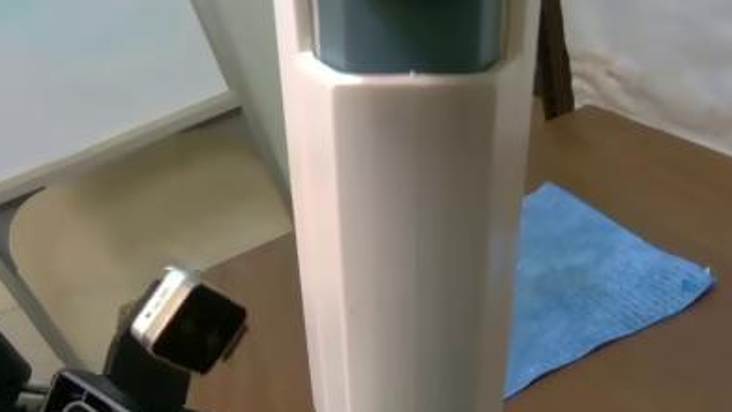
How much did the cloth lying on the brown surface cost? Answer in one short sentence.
I can't tell its price from a photo.
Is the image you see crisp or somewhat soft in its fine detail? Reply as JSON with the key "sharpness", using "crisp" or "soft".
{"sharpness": "soft"}
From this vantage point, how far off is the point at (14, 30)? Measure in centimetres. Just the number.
126.4
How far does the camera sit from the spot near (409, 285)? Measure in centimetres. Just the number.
6.2
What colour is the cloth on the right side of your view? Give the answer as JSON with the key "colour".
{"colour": "blue"}
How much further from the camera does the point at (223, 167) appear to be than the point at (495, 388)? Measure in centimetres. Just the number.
149.3
